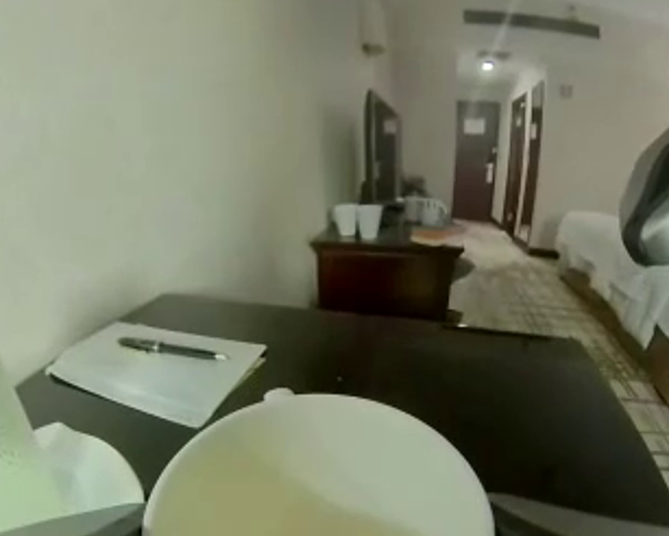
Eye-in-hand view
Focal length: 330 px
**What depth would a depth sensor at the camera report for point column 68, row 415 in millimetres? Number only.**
200

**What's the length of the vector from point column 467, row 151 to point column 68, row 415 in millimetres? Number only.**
5065

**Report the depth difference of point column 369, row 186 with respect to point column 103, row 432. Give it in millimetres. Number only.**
1007

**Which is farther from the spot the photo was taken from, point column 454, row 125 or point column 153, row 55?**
point column 454, row 125

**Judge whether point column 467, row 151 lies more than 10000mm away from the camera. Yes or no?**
No.

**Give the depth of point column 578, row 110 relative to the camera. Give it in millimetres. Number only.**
2986

